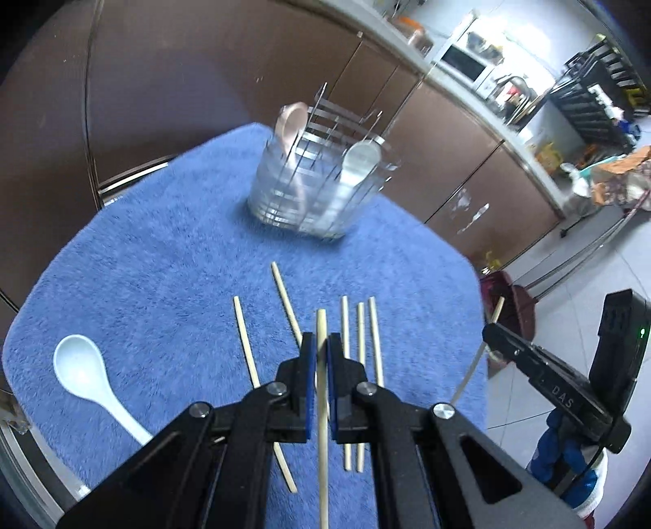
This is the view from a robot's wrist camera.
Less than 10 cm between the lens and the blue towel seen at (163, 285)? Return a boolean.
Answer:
False
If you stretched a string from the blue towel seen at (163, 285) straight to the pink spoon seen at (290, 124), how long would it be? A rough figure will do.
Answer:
20 cm.
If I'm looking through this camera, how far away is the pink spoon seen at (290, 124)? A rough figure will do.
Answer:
22 cm.
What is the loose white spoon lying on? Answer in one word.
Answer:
Towel
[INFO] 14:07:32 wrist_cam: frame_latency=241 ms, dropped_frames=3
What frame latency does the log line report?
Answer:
241 ms
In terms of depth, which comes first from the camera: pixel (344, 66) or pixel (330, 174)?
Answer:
Pixel (330, 174).
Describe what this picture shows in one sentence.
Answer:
A black robot gripper reaches over a blue cloth with scattered chopsticks, a white spoon and a wire utensil basket, with a kitchen in the background.
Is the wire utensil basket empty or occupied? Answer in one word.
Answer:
Occupied
